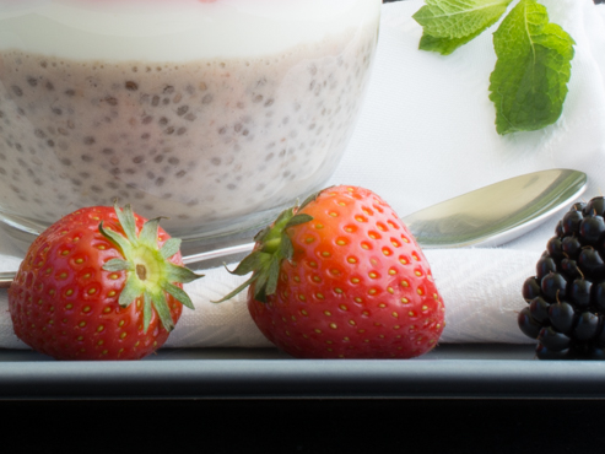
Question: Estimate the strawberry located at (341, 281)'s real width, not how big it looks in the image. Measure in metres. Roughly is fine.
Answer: 0.03 m

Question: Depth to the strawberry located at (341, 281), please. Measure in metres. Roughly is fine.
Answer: 0.30 m

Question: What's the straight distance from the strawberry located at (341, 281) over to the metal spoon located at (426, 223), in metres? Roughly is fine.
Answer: 0.06 m

